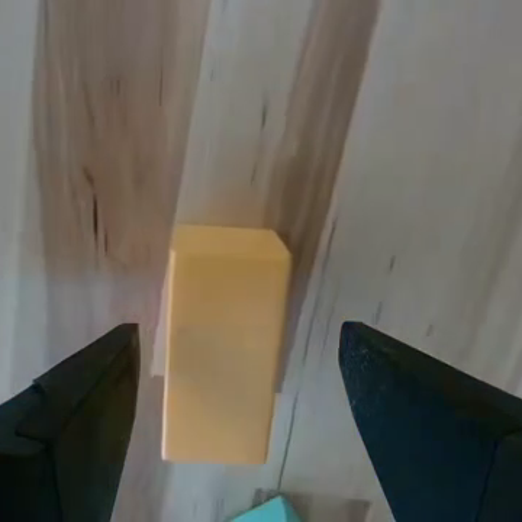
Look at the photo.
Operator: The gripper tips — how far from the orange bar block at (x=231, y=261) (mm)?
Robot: 20
